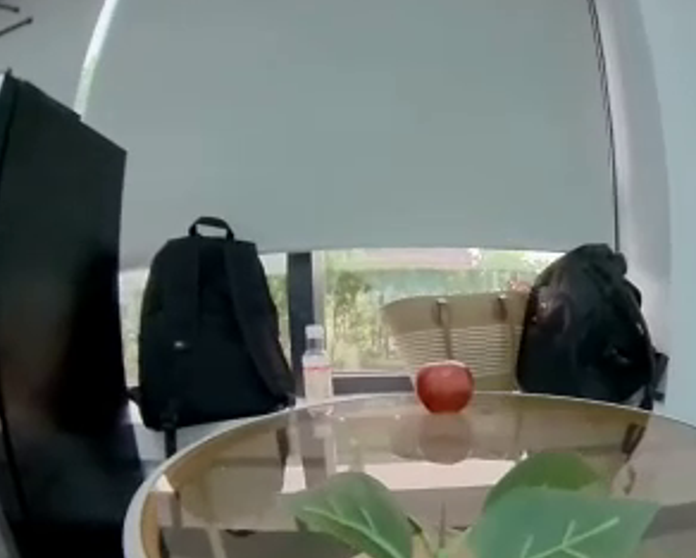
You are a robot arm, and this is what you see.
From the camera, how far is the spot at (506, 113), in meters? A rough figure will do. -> 1.01 meters from the camera.
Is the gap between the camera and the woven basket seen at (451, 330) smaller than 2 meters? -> Yes
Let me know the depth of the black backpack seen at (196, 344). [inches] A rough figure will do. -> It's 33 inches away.
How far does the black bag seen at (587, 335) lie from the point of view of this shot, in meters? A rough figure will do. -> I'd estimate 0.60 meters.
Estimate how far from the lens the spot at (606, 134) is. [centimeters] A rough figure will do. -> 95 centimeters from the camera.
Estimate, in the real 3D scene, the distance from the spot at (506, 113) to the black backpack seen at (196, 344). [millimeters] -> Estimated: 1020 millimeters.
